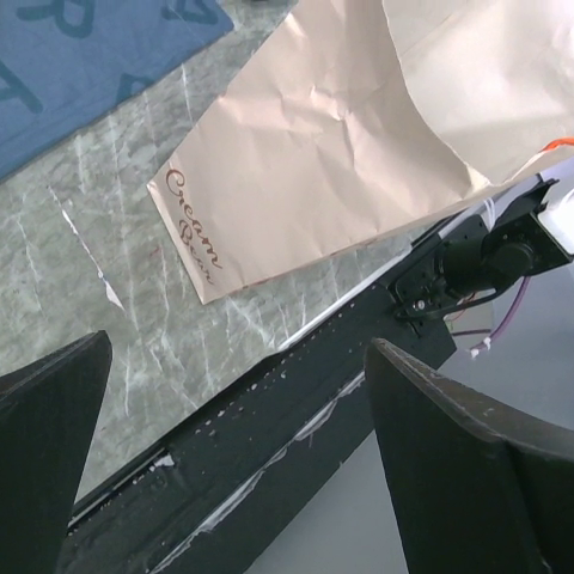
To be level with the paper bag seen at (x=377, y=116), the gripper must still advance 10.2 cm.
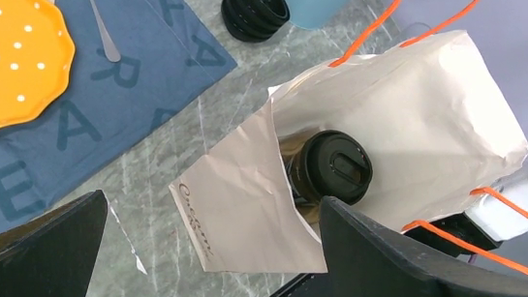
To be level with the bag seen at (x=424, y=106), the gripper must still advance 19.1 cm.
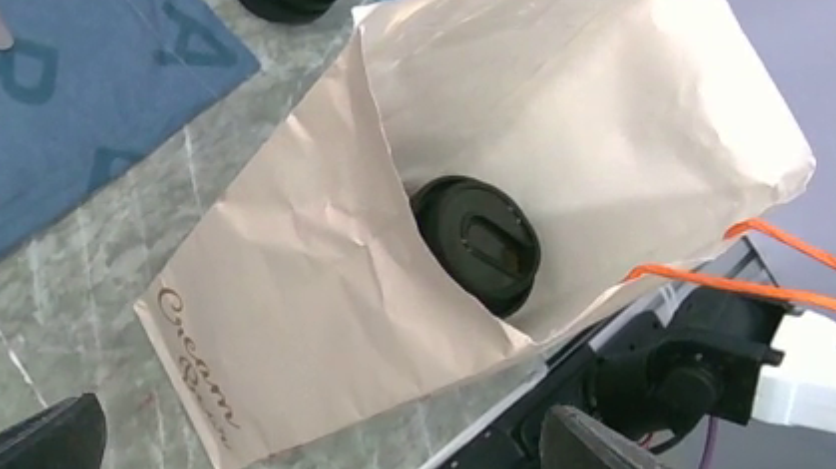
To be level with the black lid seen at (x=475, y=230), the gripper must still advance 24.1 cm.
